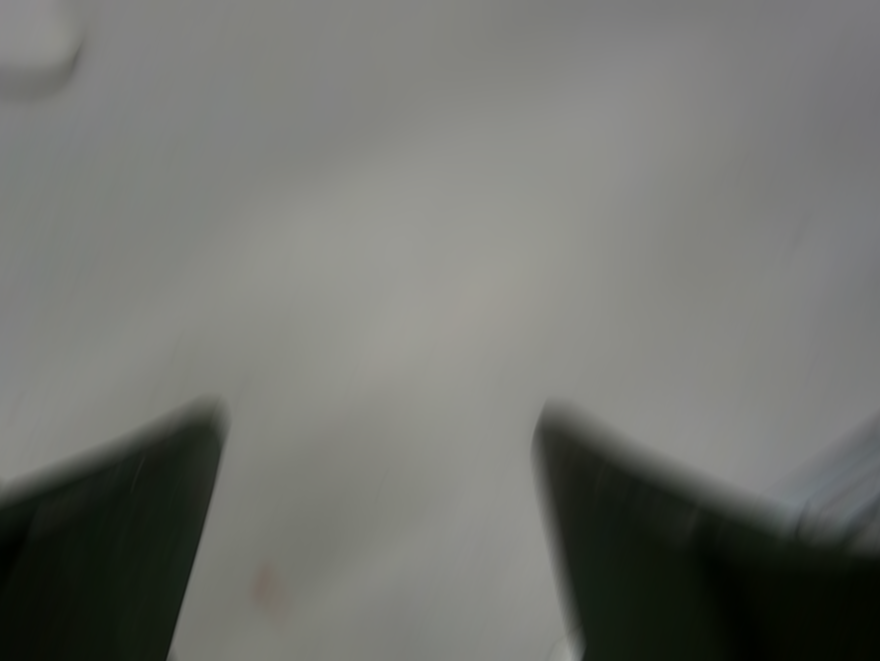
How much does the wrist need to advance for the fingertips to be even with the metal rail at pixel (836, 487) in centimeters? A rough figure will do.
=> 6 cm
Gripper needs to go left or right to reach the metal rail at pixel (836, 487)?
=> Right
